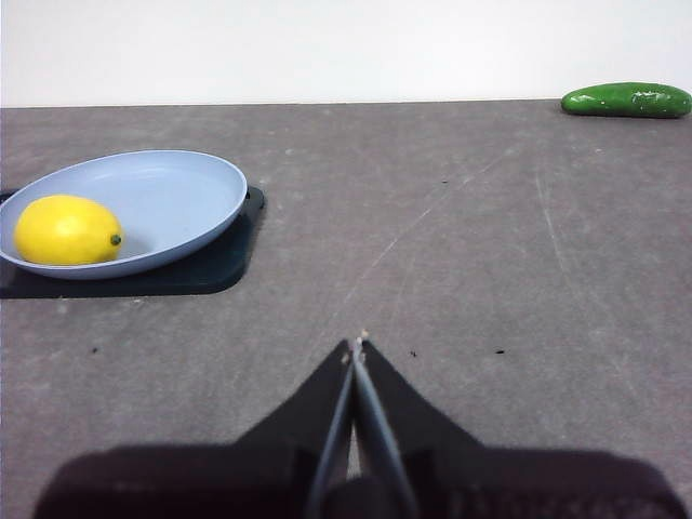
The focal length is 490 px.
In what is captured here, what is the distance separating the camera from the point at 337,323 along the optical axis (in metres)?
0.319

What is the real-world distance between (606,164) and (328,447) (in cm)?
53.2

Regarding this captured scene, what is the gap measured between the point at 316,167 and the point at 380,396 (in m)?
0.457

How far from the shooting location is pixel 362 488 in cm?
8.6

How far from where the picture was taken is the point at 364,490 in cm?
8.6

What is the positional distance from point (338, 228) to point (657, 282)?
0.804 feet

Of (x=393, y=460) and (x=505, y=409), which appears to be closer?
(x=393, y=460)

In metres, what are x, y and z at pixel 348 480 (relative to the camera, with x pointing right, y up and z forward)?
(-0.001, -0.041, 0.090)

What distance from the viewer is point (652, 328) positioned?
0.311m

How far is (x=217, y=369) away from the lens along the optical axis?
28.8cm

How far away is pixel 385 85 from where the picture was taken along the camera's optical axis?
722mm

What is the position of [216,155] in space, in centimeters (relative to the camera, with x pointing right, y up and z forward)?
(-15.9, 11.9, 56.3)

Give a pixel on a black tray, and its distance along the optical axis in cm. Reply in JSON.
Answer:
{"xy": [207, 265], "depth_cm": 36.7}

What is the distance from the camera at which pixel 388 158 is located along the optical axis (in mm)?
550

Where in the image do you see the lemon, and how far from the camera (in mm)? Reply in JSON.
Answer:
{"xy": [68, 229], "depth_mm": 328}

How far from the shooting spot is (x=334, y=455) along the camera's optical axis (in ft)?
0.306

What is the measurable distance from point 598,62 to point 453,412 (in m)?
0.635

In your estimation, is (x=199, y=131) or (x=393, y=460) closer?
(x=393, y=460)

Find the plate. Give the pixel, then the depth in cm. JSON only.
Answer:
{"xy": [178, 189], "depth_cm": 45.7}

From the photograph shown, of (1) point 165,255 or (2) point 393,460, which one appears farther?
(1) point 165,255
